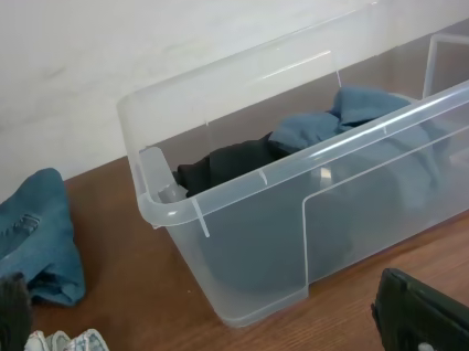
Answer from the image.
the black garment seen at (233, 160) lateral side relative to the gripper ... right
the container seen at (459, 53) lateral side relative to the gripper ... right
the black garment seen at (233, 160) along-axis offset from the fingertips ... 288 mm
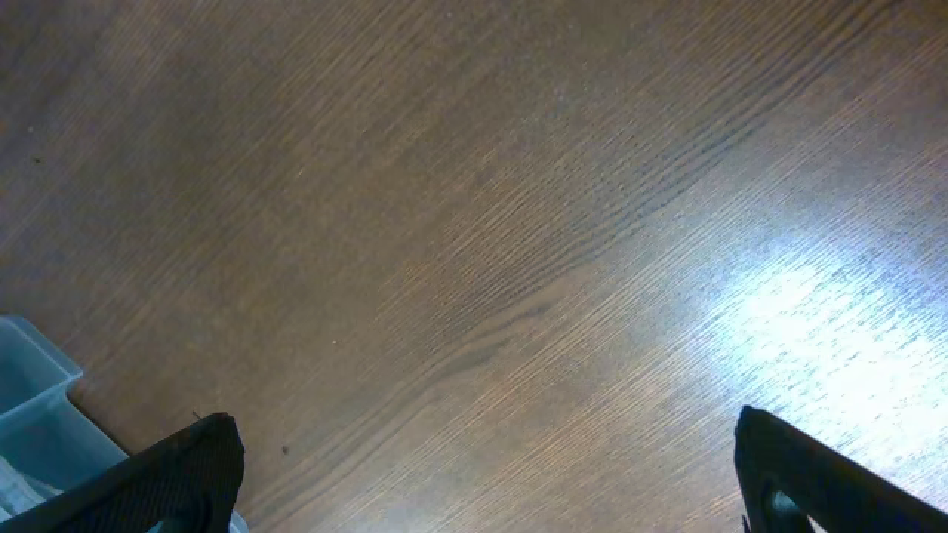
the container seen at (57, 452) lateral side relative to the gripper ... left
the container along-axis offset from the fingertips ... 177 mm
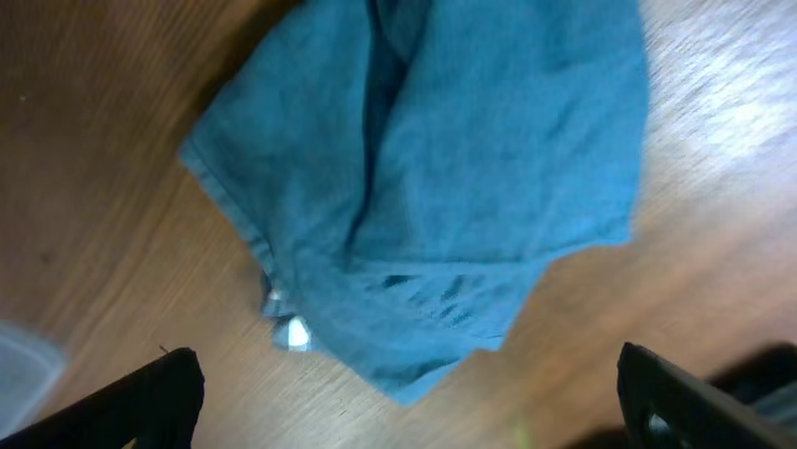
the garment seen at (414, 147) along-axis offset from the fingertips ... 71 mm
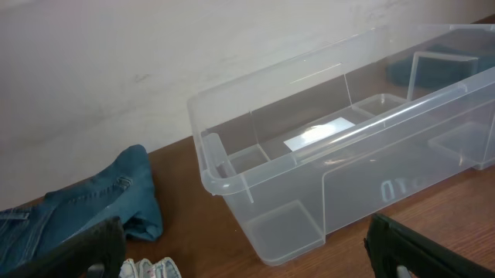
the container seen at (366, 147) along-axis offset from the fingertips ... 142 mm
